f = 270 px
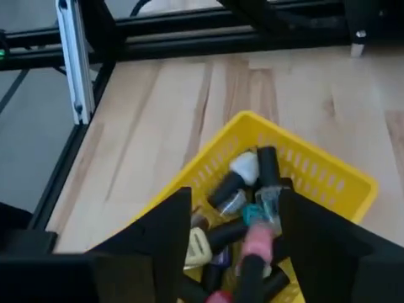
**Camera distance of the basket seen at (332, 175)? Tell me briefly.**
The basket seen at (332, 175) sits about 18.8 cm away.

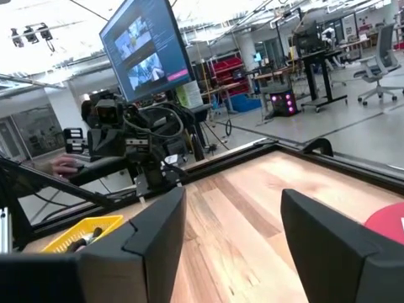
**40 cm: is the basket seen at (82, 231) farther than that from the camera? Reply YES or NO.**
YES

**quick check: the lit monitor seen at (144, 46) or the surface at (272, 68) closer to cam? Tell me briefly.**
The lit monitor seen at (144, 46), I think.

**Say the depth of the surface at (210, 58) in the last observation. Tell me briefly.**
About 540.0 cm from the camera.

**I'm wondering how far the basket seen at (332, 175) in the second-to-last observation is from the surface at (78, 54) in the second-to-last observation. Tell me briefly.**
My estimate is 30.1 cm.

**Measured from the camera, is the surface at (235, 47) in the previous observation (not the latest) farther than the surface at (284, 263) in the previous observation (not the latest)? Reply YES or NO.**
YES

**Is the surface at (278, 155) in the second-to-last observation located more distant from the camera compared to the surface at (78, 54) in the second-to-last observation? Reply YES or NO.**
NO

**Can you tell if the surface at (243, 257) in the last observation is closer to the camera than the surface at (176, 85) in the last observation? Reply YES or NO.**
YES

